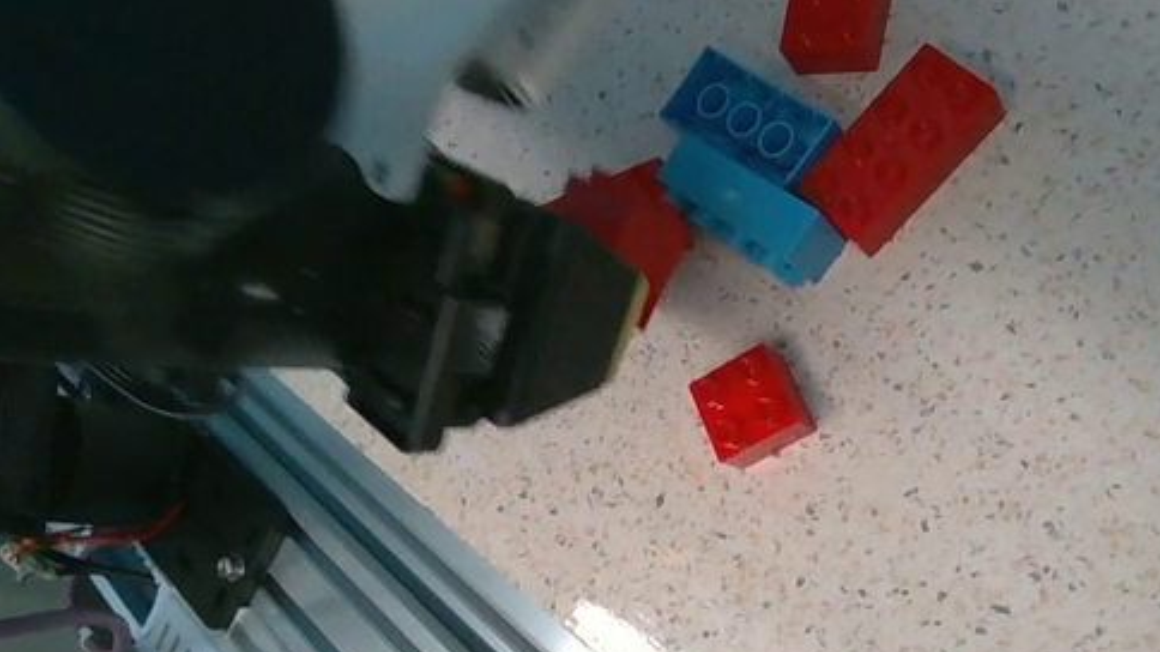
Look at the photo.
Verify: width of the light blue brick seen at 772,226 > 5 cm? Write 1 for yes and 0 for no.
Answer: 0
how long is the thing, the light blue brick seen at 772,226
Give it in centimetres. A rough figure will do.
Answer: approximately 7 cm
